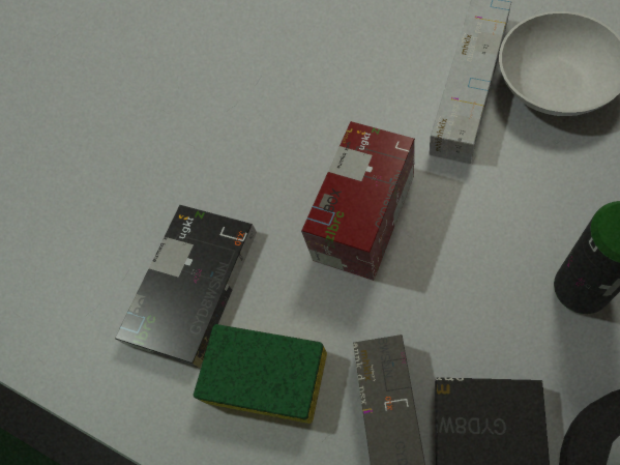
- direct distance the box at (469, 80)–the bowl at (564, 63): 12.6 centimeters
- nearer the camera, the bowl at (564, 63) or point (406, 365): point (406, 365)
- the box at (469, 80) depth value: 62.0 centimeters
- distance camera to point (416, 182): 62.0 centimeters
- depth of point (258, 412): 53.4 centimeters
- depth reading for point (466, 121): 59.9 centimeters
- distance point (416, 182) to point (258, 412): 28.0 centimeters
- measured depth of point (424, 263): 58.1 centimeters
